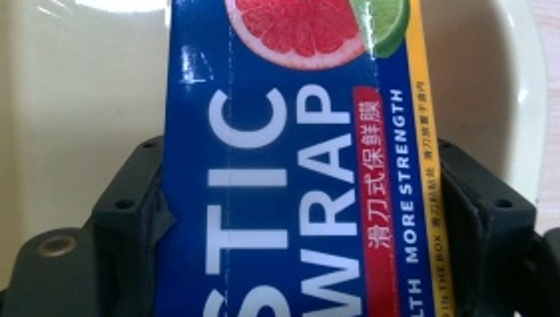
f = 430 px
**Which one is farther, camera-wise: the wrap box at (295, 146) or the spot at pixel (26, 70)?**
the spot at pixel (26, 70)

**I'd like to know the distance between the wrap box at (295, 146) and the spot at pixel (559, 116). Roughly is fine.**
28 centimetres

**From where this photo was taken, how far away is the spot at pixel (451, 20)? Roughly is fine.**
9 centimetres

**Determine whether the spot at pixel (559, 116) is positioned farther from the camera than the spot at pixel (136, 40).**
yes

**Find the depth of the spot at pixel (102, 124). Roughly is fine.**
21 centimetres

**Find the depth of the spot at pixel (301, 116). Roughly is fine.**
8 centimetres

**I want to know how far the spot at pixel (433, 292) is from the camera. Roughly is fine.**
8 centimetres

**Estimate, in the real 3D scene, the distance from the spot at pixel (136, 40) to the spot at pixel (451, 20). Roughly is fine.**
16 centimetres

